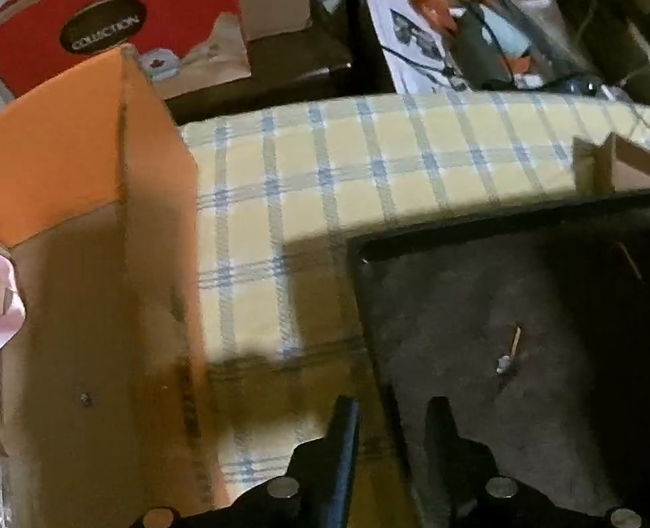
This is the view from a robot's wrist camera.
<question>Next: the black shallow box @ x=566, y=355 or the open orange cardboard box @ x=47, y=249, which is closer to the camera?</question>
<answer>The black shallow box is closer to the camera.</answer>
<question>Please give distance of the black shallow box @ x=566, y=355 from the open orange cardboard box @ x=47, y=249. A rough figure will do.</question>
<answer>They're about 29 cm apart.</answer>
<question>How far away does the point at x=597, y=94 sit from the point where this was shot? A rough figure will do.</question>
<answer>The point at x=597, y=94 sits about 42 cm away.</answer>
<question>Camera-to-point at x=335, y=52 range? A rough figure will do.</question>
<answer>53 cm, roughly.</answer>
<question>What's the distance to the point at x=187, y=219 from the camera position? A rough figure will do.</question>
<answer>19 cm.</answer>
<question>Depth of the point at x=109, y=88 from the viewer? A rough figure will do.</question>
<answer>16 cm or so.</answer>
